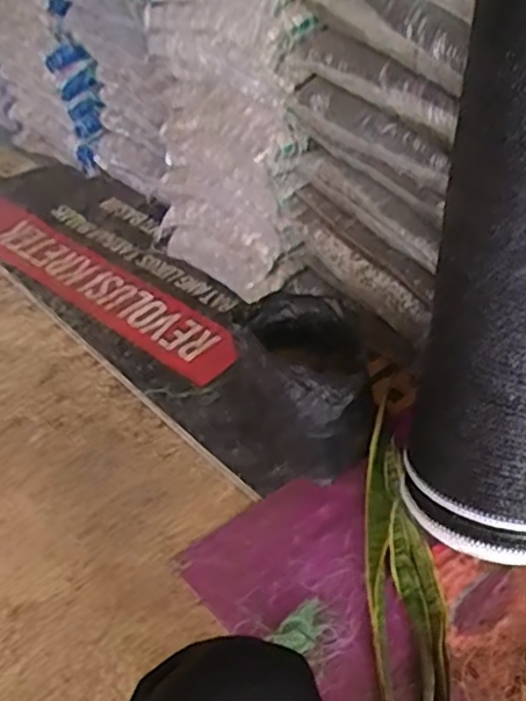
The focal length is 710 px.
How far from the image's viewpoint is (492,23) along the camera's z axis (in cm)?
68.9

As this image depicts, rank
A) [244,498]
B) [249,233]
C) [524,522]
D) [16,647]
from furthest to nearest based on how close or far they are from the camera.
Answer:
1. [249,233]
2. [244,498]
3. [16,647]
4. [524,522]

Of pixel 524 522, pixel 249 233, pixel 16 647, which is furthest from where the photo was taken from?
pixel 249 233

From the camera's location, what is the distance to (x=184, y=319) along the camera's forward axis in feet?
4.203

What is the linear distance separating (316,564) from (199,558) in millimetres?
153

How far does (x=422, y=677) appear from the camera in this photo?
74.5 cm

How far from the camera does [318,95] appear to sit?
1.026 meters

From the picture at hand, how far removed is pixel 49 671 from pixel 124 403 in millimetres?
445

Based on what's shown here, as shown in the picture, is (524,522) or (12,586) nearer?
(524,522)

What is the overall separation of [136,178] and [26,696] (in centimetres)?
112.8

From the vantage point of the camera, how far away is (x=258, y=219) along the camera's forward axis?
121.4cm

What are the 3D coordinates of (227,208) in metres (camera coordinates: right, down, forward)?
(-0.054, -0.229, 1.256)

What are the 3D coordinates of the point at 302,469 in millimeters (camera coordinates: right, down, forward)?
(57, 170, 993)

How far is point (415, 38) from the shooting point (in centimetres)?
86.5

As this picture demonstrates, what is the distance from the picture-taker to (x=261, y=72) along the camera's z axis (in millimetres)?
1079

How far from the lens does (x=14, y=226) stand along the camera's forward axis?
1.499 m

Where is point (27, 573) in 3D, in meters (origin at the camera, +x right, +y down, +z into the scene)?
(-0.304, 0.293, 0.931)

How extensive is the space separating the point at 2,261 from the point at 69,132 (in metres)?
0.339

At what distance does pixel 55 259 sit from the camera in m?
1.454

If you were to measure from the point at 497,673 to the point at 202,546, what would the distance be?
406mm

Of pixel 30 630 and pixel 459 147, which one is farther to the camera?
pixel 30 630

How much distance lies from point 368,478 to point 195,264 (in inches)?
22.80
